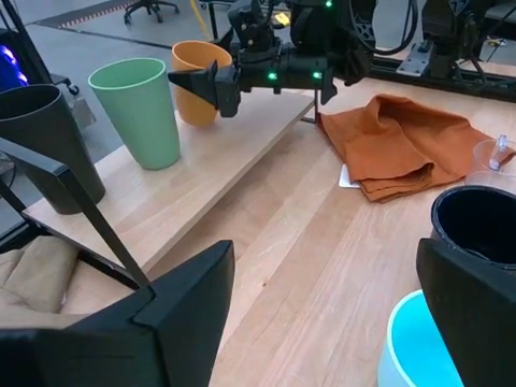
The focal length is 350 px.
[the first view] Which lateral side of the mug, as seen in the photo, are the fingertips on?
Left
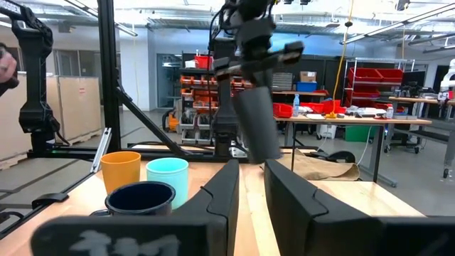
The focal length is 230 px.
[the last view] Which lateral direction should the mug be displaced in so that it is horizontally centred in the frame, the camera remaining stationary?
Right
